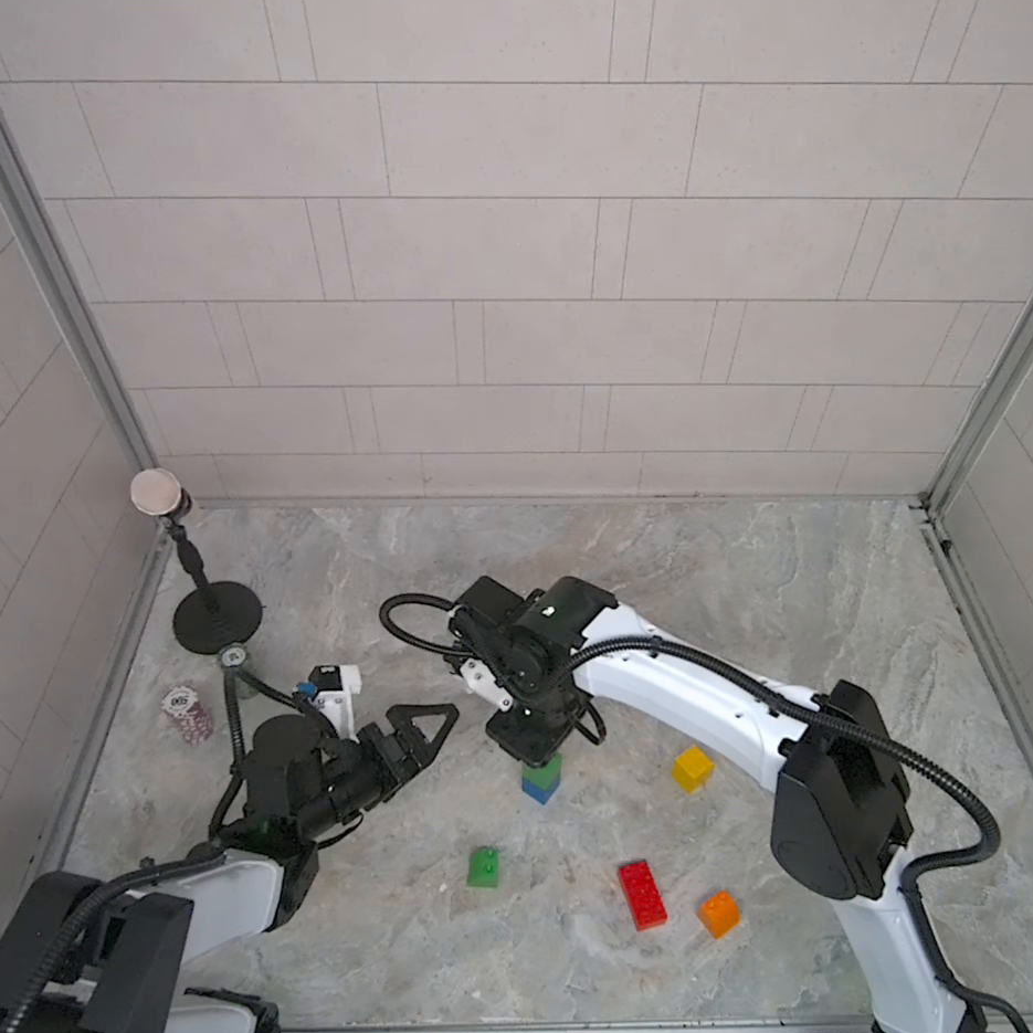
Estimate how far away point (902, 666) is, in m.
1.028
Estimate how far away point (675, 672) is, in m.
0.578
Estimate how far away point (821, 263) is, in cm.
96.8
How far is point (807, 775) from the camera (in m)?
0.503
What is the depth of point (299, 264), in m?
0.964
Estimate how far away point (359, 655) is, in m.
1.037
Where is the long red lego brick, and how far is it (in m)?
(639, 882), 0.831 m
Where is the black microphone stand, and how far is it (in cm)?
(222, 618), 106.0 cm
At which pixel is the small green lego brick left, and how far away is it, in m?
(483, 868), 0.846 m
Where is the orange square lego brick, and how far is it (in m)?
(721, 914), 0.822 m
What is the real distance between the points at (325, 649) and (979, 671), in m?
0.832
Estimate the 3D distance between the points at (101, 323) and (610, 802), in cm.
84.6
